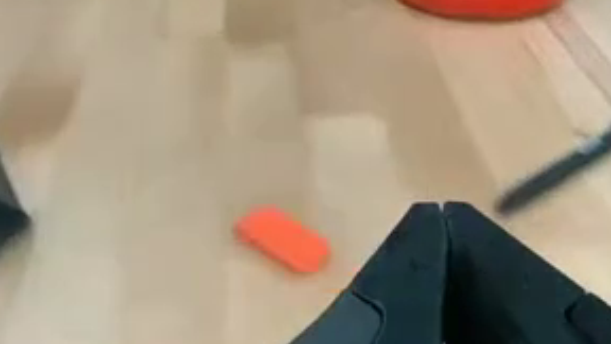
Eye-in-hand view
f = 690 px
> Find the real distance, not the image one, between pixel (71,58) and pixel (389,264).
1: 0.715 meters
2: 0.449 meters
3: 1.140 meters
2: 0.449 meters
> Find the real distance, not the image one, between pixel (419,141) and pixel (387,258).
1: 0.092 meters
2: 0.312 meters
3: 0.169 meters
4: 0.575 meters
2: 0.312 meters
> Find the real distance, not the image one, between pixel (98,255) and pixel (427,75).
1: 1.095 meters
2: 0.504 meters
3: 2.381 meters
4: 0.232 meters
4: 0.232 meters
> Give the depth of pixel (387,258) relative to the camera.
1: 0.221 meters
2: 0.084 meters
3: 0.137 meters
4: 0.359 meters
2: 0.084 meters
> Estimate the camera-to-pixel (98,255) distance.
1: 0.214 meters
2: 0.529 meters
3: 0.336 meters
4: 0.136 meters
3: 0.336 meters
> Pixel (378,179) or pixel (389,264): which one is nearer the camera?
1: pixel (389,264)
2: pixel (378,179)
1: pixel (389,264)
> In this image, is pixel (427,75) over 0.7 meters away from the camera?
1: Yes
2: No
2: No
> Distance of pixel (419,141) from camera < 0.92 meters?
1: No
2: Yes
2: Yes
